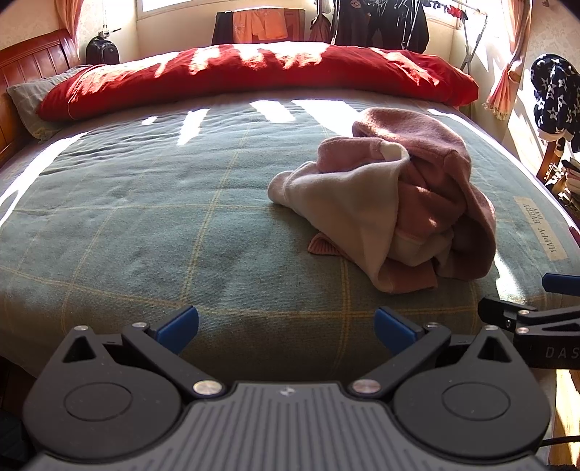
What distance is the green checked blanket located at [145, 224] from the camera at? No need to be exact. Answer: 0.32 m.
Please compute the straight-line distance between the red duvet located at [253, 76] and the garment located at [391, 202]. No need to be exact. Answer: 0.74 m.
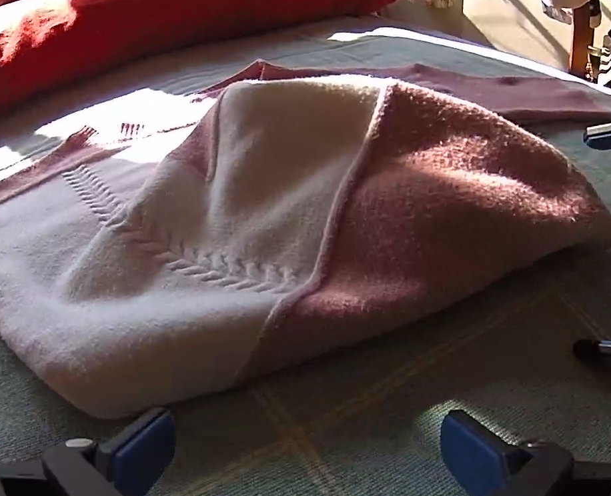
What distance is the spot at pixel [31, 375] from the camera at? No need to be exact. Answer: 0.21 m.
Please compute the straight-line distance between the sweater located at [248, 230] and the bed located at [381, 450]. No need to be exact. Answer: 0.12 m.
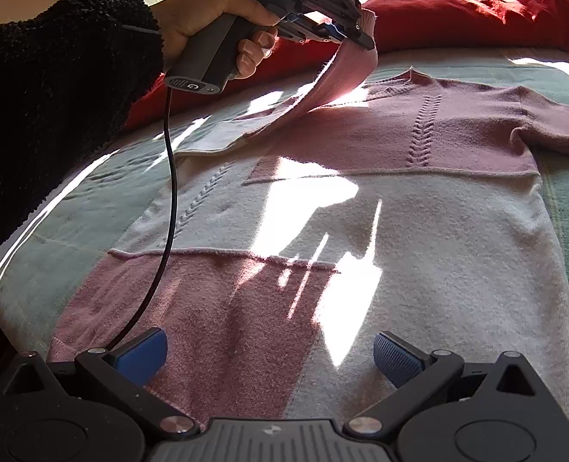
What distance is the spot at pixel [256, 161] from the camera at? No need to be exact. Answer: 0.36 m.
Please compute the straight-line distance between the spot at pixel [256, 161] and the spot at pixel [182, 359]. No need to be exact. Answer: 0.24 m.
